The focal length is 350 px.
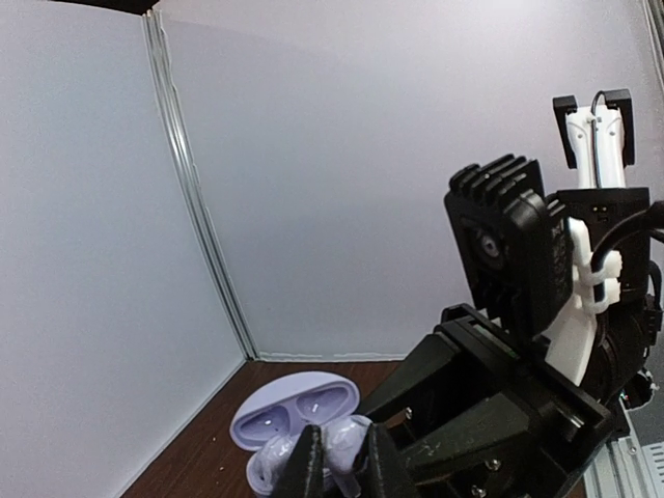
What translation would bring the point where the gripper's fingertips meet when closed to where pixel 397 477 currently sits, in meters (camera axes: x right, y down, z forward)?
(0.011, -0.006, -0.028)

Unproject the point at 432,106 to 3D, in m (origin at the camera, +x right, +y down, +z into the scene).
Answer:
(0.161, -0.272, 0.564)

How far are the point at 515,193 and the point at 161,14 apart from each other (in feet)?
3.234

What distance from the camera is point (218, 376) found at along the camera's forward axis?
0.783 metres

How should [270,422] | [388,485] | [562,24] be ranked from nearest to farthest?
[388,485] < [270,422] < [562,24]

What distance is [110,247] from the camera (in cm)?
57.1

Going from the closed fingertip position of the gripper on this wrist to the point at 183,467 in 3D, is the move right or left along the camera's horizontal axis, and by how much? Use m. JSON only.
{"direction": "left", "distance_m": 0.283}

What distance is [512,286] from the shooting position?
0.093 m

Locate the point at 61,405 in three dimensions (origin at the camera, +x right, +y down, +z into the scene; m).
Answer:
(-0.463, 0.240, 0.416)

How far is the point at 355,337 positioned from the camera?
782 mm

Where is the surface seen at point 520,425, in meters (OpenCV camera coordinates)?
(0.060, 0.055, 0.097)

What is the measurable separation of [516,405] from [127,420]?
0.677 meters

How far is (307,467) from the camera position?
0.229 ft

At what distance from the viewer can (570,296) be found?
0.096 m

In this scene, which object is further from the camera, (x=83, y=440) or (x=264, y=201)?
(x=264, y=201)

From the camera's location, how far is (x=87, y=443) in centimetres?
43.9

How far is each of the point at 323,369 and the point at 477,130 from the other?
22.54 inches

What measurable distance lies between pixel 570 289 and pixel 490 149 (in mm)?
537

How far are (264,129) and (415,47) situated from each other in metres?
0.347

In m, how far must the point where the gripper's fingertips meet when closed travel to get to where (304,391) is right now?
0.024

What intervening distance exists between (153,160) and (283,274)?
0.404m

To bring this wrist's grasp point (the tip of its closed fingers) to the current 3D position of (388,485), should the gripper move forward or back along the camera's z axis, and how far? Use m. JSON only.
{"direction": "back", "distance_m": 0.031}

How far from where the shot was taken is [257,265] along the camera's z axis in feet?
2.651

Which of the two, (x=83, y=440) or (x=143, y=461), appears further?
(x=143, y=461)

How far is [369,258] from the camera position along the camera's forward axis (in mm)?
705

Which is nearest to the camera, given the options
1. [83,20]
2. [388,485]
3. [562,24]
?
[388,485]

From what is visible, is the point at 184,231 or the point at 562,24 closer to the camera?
the point at 562,24
